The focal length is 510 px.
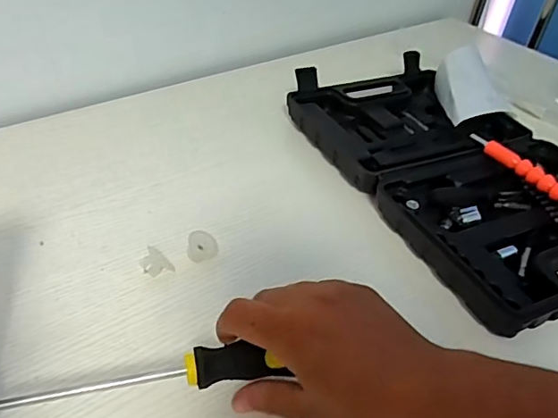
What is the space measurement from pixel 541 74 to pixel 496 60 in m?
0.100

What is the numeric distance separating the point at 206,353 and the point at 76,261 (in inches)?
6.48

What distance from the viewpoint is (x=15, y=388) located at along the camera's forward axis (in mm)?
307

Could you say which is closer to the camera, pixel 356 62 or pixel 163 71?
pixel 356 62

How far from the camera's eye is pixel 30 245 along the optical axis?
1.316ft

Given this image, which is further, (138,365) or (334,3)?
(334,3)

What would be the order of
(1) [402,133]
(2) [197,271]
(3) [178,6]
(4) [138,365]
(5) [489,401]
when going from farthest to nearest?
(3) [178,6] > (1) [402,133] > (2) [197,271] > (4) [138,365] > (5) [489,401]

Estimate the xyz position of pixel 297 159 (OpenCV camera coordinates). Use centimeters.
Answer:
(1.9, -5.1, 52.6)

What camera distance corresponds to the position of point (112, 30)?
91.3cm

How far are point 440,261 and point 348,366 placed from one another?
174mm

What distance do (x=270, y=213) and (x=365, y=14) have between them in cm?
64.0

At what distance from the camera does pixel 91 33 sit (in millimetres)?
906

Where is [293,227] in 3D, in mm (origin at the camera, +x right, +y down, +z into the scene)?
(13, 16, 449)

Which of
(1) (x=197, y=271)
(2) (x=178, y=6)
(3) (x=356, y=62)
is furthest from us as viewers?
(2) (x=178, y=6)

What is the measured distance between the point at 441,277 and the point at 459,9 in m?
0.713

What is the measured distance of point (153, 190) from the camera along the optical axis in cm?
46.0

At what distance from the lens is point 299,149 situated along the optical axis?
537 millimetres

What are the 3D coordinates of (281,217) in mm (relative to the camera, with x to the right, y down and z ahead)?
(2, 8, 455)

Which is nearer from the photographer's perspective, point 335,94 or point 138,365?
point 138,365

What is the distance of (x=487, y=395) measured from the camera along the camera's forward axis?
242 mm

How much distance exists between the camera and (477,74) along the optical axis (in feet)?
1.936

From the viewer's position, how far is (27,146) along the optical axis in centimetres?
50.9

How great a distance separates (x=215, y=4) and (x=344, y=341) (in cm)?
85.9
